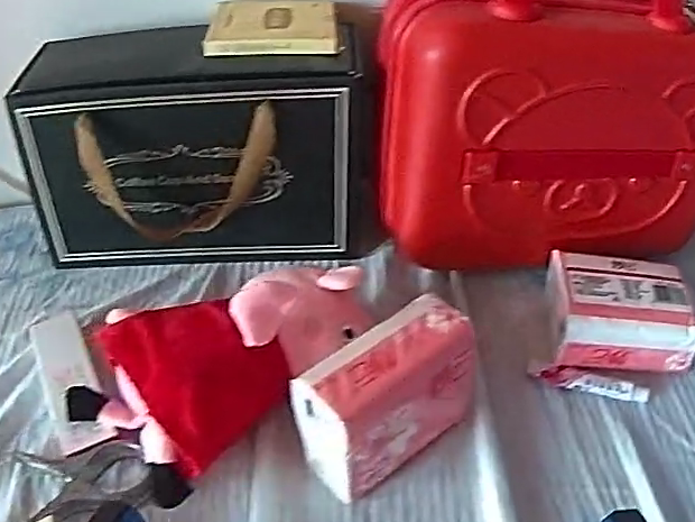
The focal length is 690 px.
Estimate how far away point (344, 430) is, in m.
0.384
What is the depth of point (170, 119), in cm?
48.3
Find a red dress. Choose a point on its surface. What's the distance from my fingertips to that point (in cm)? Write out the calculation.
Where the fingertips would meet: pixel (362, 509), depth ≈ 13.1 cm
Red dress: pixel (200, 378), depth ≈ 40.8 cm
Forward = object depth − fingertip depth = 40.8 − 13.1 = 27.7 cm
Right of the fingertips ≈ -9.9 cm
Down from the fingertips ≈ -0.5 cm
Distance = √(forward² + right² + down²) = √(27.7² + (-9.9)² + (-0.5)²) = 29.4 cm
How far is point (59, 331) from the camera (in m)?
0.503
